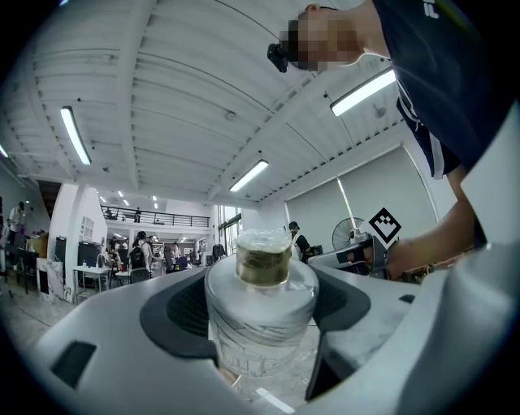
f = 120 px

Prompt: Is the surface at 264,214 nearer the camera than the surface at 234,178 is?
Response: no

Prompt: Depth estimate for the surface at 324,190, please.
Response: 3.18 m

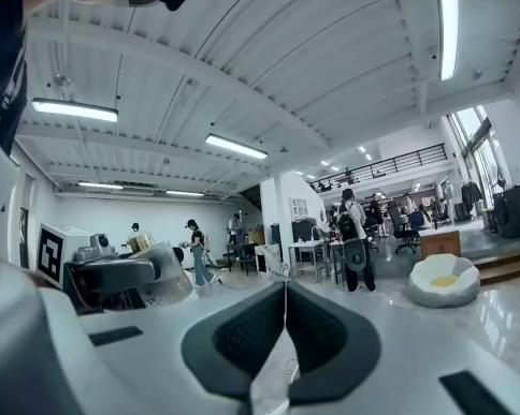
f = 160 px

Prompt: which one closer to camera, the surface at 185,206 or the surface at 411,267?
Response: the surface at 411,267

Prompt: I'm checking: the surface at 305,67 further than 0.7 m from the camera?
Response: yes

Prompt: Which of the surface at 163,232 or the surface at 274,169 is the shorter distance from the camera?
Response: the surface at 274,169

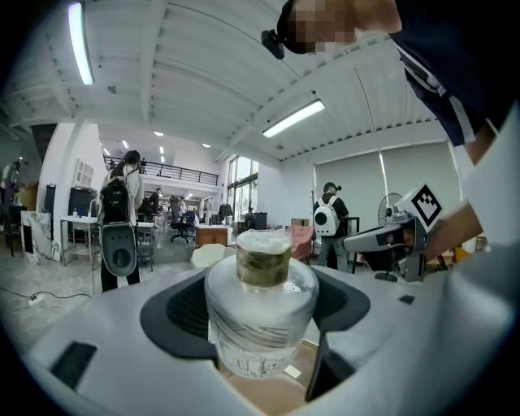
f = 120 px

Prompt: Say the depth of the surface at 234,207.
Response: 6.03 m

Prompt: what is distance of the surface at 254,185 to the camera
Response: 5.41 m

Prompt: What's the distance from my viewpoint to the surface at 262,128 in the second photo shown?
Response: 2.71 m

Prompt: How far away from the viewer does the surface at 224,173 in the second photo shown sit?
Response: 4.59 m

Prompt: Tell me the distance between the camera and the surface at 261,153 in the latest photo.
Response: 3.50 m

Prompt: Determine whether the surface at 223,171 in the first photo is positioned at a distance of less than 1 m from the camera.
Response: no

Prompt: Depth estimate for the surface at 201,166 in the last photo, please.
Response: 5.54 m

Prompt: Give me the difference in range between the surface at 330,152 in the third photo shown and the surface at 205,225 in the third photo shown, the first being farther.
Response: 0.47 m

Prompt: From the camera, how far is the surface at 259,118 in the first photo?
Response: 1.59 m

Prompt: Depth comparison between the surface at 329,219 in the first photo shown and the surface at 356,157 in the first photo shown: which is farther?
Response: the surface at 329,219 in the first photo shown

